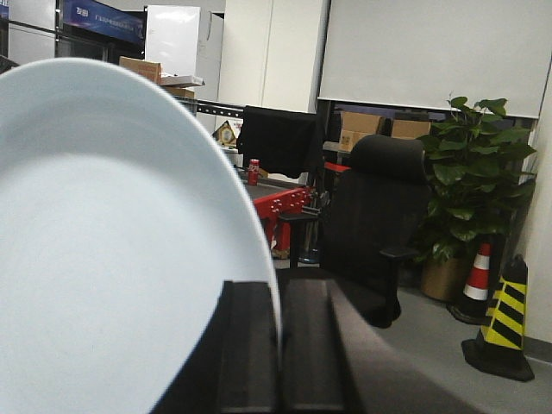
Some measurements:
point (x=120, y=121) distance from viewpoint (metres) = 0.17
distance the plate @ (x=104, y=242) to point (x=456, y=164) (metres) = 2.69
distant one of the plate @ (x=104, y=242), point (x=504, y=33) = point (x=504, y=33)
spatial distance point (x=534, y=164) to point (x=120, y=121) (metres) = 2.93
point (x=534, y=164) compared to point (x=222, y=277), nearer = point (x=222, y=277)
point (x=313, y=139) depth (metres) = 2.24
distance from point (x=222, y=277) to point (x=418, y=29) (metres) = 3.16
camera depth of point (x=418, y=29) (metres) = 2.94
